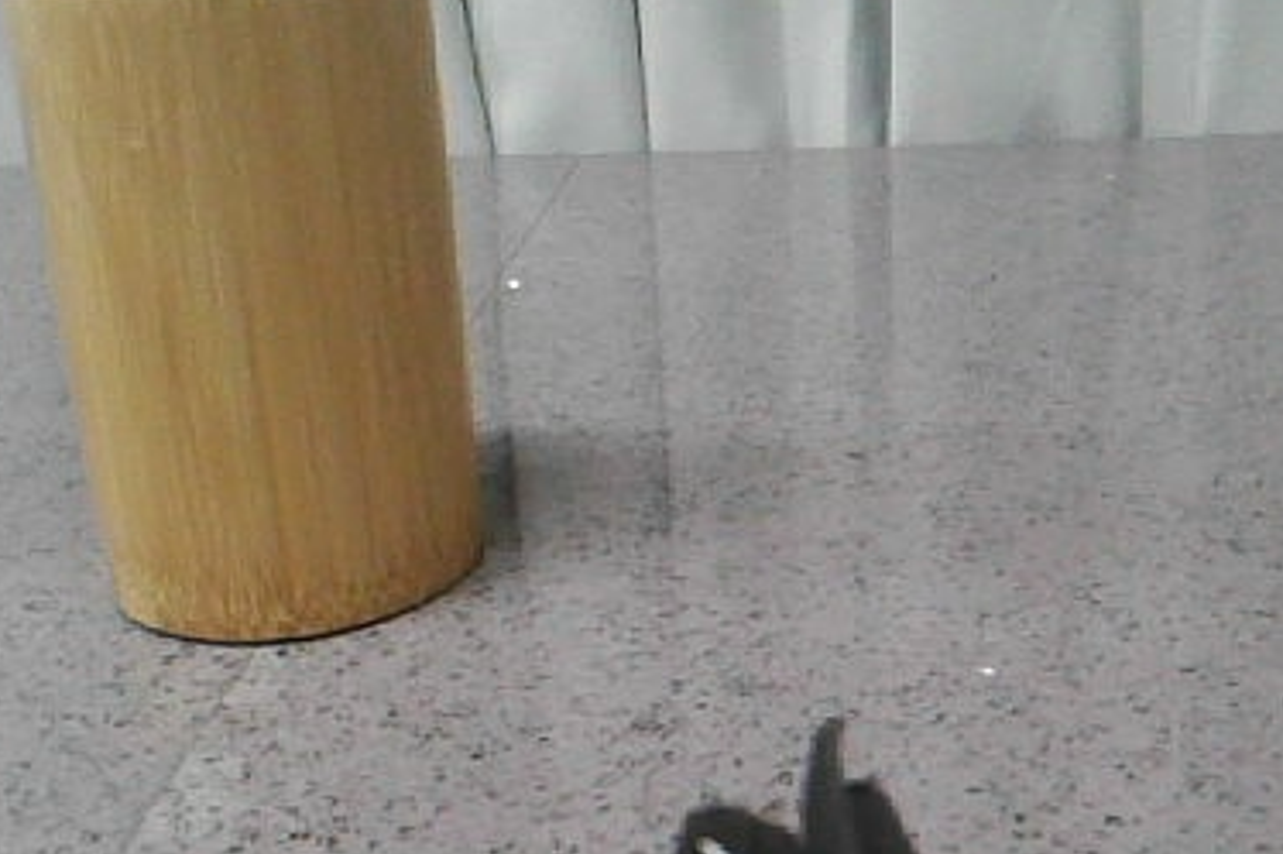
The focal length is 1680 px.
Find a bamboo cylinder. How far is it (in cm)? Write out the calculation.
Position in the image: (234, 118)
Endpoints: (61, 314), (453, 271)
Span in pixels = √((453 − 61)² + (314 − 271)²) = 394 px
Real span ≈ 7.6 cm
Depth = focal length × real span ÷ span in pixels = 1680 × 7.6 ÷ 394 = 32.4 cm
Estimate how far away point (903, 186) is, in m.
0.685
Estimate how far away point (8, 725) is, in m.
0.323
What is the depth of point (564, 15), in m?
0.742
